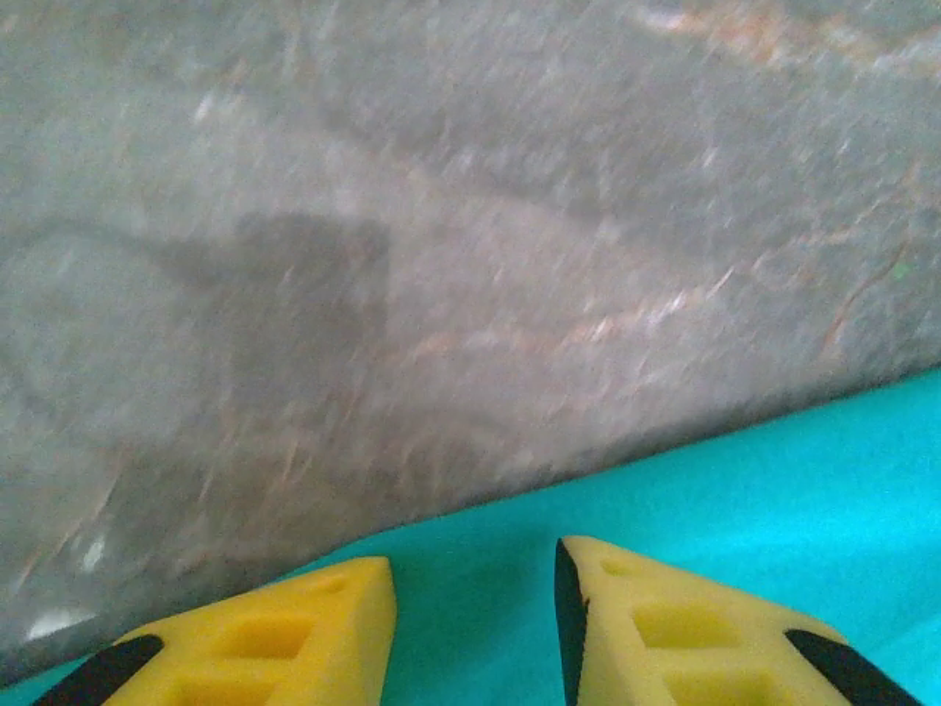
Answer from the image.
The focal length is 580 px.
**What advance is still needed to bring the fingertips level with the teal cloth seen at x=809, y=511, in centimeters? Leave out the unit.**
1.6

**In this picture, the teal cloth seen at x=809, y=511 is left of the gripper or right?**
right

